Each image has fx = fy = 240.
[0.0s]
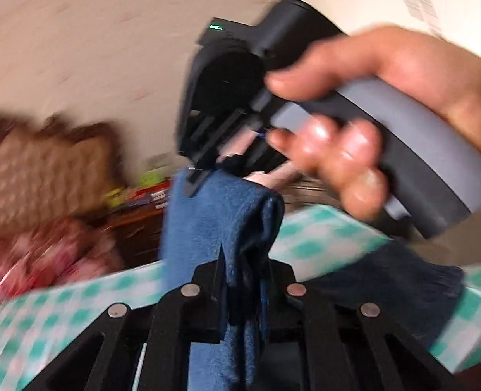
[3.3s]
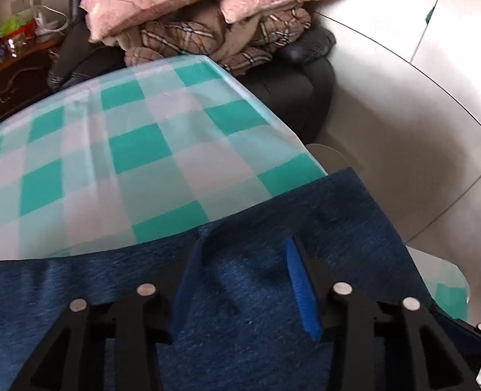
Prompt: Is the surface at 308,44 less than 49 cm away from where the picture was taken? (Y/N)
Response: N.

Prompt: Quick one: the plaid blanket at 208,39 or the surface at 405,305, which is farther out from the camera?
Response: plaid blanket at 208,39

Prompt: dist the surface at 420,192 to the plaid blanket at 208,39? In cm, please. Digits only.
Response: 82.2

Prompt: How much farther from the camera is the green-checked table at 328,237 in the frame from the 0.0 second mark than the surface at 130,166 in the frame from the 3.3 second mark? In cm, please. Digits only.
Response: 34.6

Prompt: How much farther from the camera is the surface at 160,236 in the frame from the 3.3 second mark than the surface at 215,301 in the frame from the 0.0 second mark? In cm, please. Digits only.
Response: 8.1

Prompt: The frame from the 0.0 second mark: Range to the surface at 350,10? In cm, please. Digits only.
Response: 92.9

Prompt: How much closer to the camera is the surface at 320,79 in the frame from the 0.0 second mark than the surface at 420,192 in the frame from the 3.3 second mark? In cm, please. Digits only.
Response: 57.4

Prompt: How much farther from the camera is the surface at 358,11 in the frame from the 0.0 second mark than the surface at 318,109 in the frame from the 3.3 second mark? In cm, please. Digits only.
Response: 11.6

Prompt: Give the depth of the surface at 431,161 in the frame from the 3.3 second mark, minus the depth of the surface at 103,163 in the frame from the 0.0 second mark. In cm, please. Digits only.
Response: -68.8

